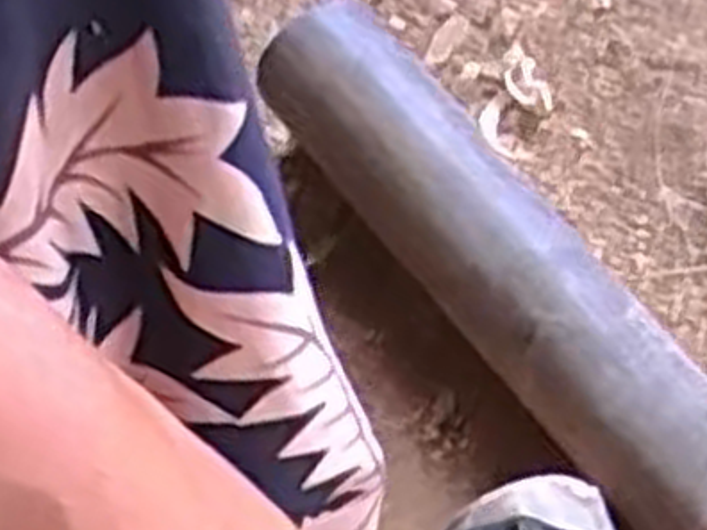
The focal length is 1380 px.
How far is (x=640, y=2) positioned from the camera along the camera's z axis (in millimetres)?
688

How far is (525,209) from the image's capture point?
569 mm

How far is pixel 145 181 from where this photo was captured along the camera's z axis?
34.3 centimetres

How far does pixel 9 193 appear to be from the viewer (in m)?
0.320

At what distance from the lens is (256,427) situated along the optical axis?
369mm

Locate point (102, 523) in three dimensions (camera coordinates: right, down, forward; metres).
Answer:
(-0.048, 0.051, 0.280)

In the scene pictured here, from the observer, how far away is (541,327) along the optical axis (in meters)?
0.545

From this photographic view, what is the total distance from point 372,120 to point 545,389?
0.138 m

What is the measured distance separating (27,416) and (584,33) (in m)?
0.472

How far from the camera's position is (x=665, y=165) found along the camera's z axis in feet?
2.106

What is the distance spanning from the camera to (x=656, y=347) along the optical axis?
534 mm

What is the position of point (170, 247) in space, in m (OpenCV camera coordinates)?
(-0.043, -0.004, 0.351)

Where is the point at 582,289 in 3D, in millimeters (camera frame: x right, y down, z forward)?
(93, 10, 554)

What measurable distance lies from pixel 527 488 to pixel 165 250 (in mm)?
203

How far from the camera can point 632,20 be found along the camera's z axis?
26.94 inches
